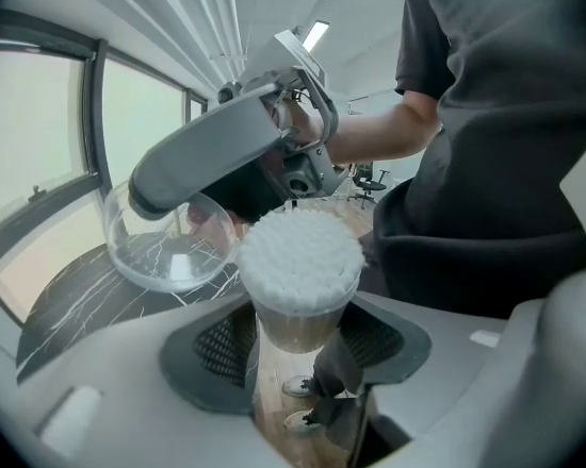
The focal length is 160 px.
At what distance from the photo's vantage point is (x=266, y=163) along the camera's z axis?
133 millimetres

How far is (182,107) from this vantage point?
5.155 ft

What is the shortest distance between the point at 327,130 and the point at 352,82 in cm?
436.4

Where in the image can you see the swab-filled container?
(295, 319)

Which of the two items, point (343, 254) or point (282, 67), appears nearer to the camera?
point (343, 254)

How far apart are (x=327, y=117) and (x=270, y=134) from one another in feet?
0.183

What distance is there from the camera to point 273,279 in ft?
0.170

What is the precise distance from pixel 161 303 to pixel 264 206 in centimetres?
41.5

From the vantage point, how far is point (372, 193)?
280.4 cm

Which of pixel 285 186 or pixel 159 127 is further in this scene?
pixel 159 127

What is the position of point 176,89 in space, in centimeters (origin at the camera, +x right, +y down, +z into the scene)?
(-152.5, -179.2, 129.0)

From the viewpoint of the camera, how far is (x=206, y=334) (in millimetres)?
50

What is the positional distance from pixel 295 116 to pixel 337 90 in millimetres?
4650

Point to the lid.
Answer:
(165, 246)

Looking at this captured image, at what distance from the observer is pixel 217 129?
0.189 ft

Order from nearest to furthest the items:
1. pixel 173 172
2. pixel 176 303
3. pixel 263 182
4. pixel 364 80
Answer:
pixel 173 172 → pixel 263 182 → pixel 176 303 → pixel 364 80

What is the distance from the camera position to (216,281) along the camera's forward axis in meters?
0.428

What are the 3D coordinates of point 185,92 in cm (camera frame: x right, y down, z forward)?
(-152.1, -192.5, 146.9)

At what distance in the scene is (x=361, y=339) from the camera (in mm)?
68
